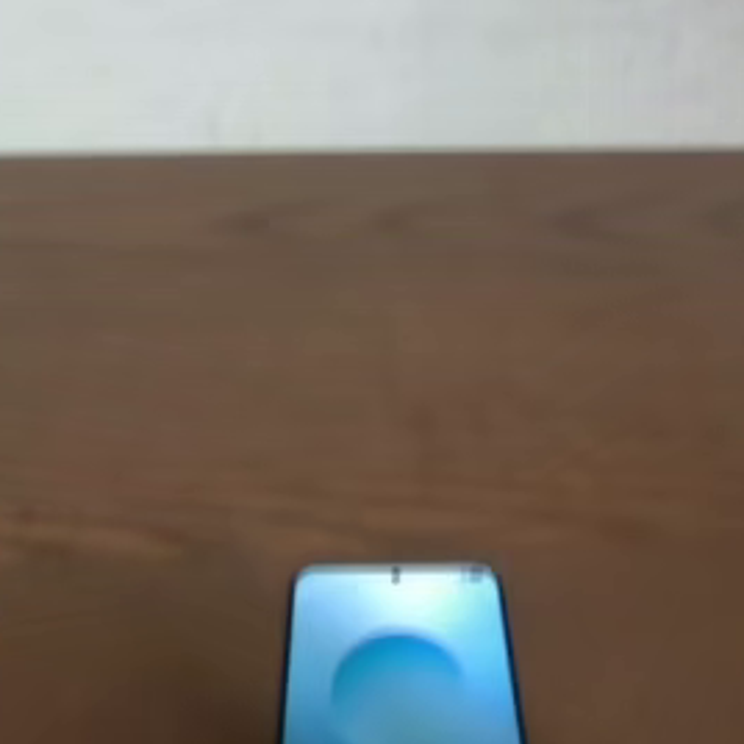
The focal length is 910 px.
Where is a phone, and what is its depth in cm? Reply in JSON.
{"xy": [403, 725], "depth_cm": 27.5}
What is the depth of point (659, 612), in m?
0.32
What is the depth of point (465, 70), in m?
0.61
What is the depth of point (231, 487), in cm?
36.8
